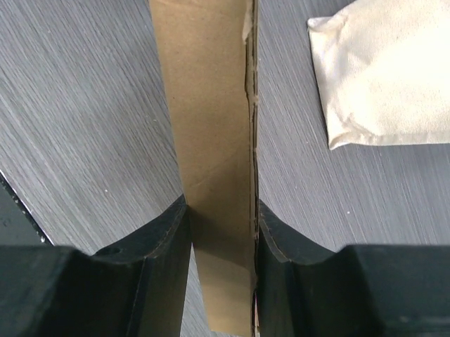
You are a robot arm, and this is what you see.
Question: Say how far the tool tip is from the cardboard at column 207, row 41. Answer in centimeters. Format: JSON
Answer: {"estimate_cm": 8.3}

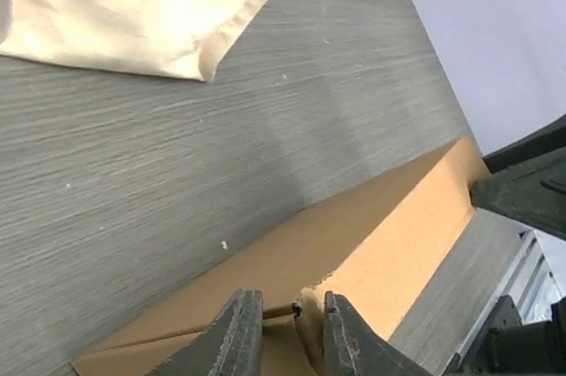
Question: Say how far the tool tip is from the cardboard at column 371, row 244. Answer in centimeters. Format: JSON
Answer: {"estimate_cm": 5.0}

